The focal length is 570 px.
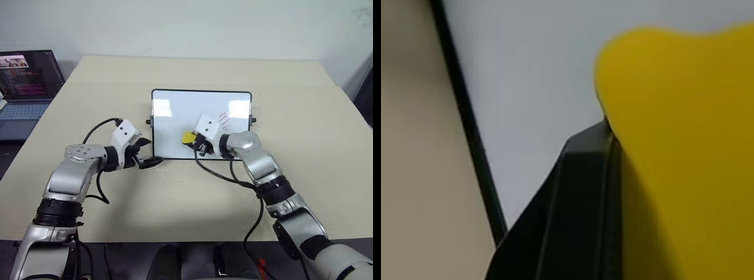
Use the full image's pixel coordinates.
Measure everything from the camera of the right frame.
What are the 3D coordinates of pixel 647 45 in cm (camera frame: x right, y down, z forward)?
(1.3, -1.6, 9.2)

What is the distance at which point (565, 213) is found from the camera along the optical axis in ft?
0.238

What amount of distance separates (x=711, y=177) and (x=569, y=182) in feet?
0.077

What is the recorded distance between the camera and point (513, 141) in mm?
144

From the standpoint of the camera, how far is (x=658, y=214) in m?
0.087

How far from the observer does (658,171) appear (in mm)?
88

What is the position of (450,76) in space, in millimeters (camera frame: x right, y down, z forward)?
(-31, -18, 160)

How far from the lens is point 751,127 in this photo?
0.087 meters

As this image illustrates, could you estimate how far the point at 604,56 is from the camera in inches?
3.69

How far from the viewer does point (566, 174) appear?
3.16 inches

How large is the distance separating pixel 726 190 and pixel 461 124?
88 millimetres

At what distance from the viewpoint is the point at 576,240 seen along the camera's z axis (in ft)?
0.224
